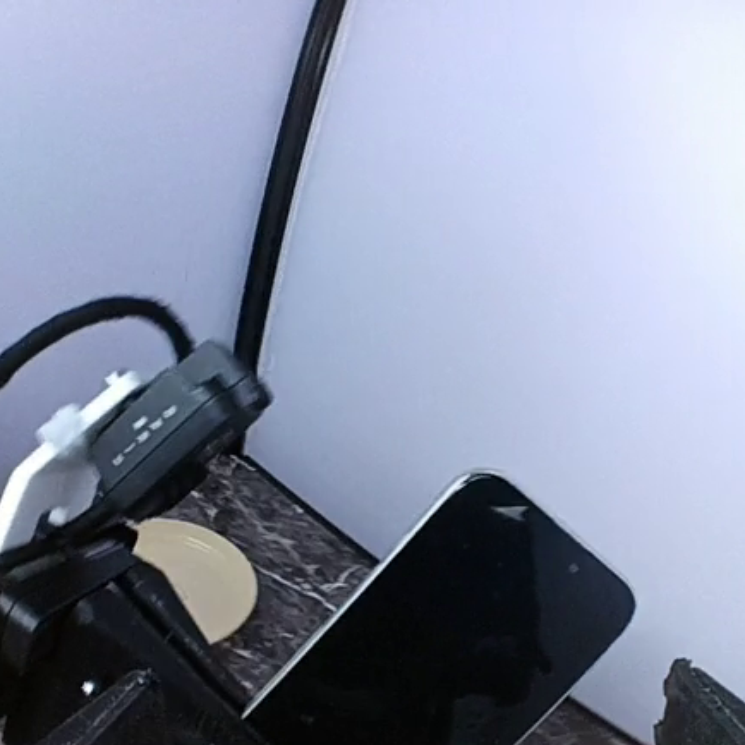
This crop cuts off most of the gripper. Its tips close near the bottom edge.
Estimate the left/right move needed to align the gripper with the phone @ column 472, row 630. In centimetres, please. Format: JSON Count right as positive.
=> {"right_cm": 1.7}
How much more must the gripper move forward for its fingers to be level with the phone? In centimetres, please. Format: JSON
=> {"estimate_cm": 5.8}
